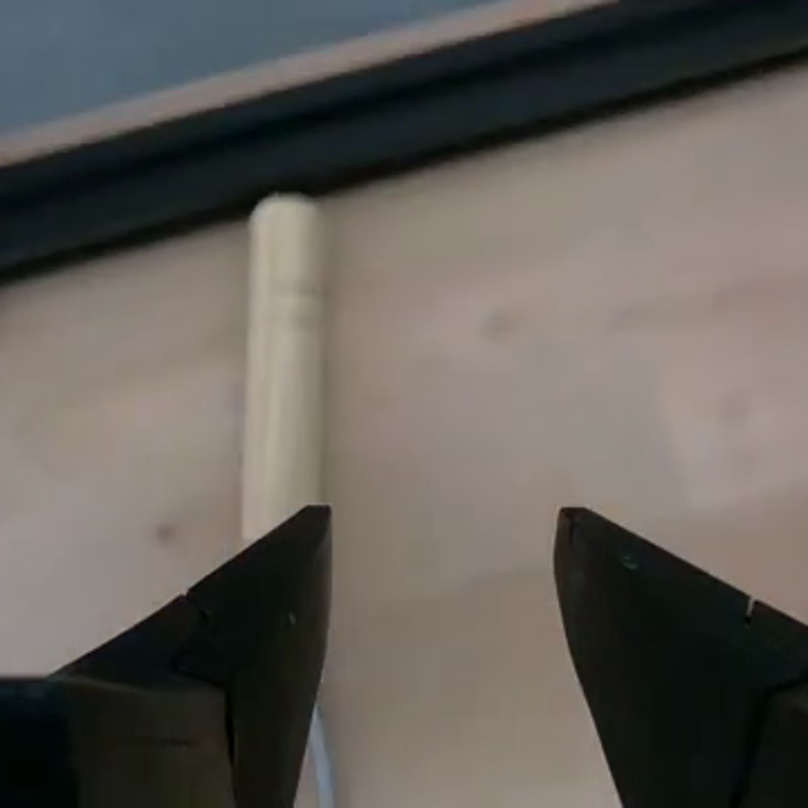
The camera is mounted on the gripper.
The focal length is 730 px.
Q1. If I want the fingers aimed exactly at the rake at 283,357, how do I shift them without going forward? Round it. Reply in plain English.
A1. Centering the claw on the rake at 283,357 means moving it 3 cm to the left and 1 cm up.

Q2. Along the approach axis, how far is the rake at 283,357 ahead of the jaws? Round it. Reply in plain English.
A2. Projected onto the approach axis, the distance from the fingertips to the rake at 283,357 comes to 6 cm.

